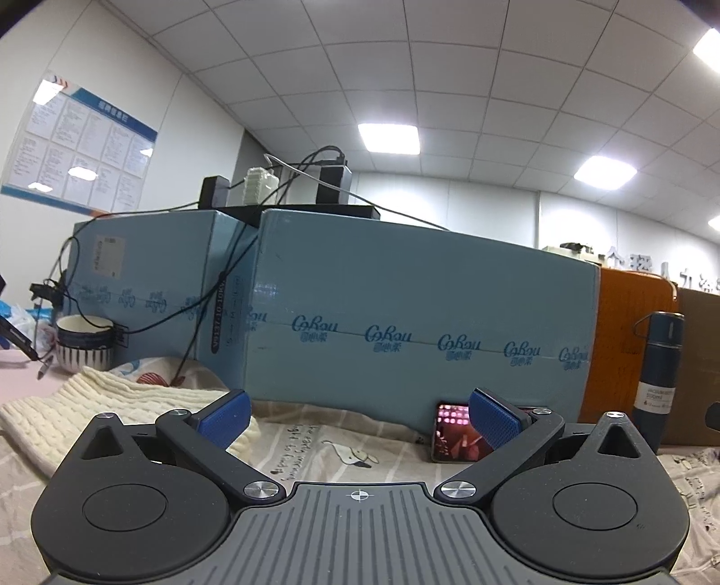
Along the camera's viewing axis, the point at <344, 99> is 8.0 feet out.
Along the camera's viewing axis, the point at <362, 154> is 11.5 feet out.
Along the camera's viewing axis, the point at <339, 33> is 5.3 feet out.
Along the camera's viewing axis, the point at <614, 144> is 6.8 feet out.
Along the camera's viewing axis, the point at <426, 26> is 4.8 feet out.
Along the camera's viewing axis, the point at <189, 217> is 1.4 feet out.
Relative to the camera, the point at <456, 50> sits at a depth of 5.3 feet.
